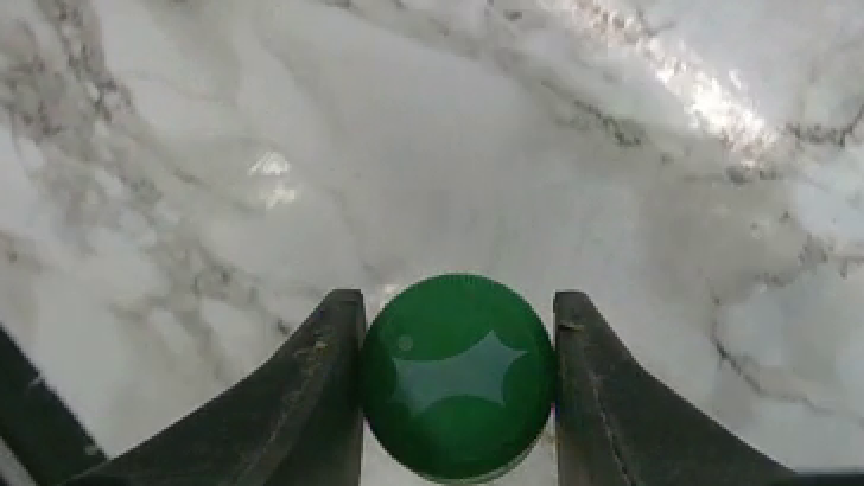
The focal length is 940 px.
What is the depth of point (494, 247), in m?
0.249
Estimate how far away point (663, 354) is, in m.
0.236
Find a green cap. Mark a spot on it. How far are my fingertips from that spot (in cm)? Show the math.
Where the fingertips would meet: at (461, 318), depth ≈ 14.9 cm
Green cap: at (459, 361), depth ≈ 13.5 cm
Forward = object depth − fingertip depth = 13.5 − 14.9 = -1.4 cm
Right of the fingertips ≈ 0.0 cm
Down from the fingertips ≈ 0.4 cm
Distance = √(forward² + right² + down²) = √((-1.4)² + 0.0² + 0.4²) = 1.5 cm
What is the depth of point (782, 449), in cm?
22.7
